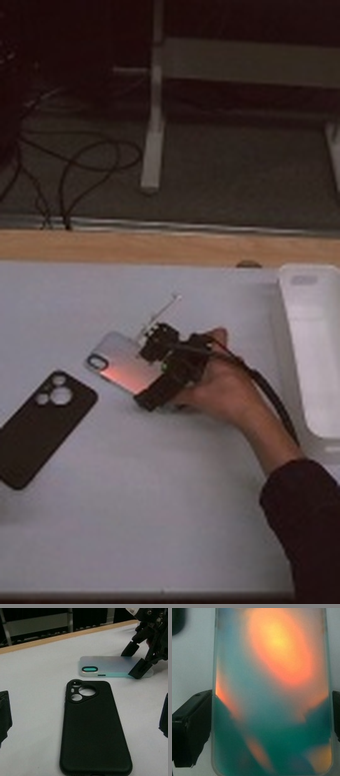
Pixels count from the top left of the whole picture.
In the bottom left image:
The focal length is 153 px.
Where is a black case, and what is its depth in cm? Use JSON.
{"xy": [94, 726], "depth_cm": 19.7}
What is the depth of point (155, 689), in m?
0.272
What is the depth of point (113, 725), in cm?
19.8
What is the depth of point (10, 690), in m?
0.277
